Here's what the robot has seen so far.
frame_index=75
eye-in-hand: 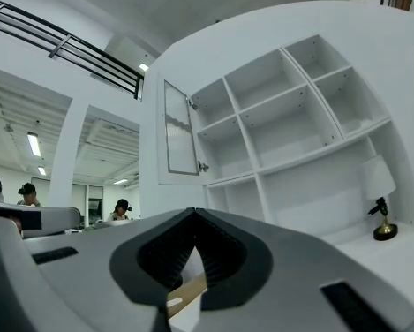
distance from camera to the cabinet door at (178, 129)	655 mm.
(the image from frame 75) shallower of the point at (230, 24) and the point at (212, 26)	The point at (230, 24).
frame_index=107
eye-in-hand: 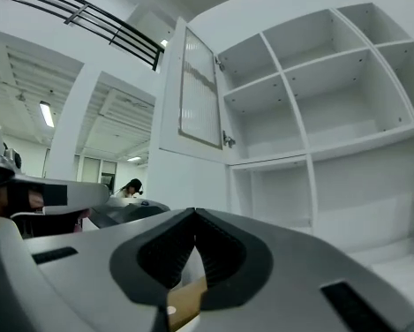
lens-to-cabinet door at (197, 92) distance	404 mm.
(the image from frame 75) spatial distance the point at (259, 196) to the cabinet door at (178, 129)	618 mm.
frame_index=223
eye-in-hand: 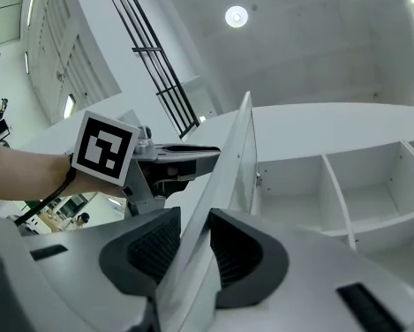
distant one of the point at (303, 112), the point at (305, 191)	The point at (303, 112).
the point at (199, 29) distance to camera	2771 mm.
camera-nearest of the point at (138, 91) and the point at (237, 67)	The point at (138, 91).
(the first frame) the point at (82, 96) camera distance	1065 mm.
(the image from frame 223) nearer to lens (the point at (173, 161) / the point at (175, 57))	The point at (173, 161).
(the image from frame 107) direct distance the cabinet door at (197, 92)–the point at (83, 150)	6305 mm.
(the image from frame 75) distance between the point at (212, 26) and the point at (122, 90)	1850 mm.
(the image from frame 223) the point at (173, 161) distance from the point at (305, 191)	673 mm.
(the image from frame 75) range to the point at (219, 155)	963 mm.
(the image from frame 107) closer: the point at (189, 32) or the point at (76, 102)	The point at (189, 32).
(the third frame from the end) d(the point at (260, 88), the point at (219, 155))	585 mm.
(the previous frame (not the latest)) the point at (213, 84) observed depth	500 mm.
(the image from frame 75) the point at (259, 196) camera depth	807 mm.
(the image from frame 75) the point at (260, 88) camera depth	846 mm.
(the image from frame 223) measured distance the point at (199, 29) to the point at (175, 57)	1637 mm.
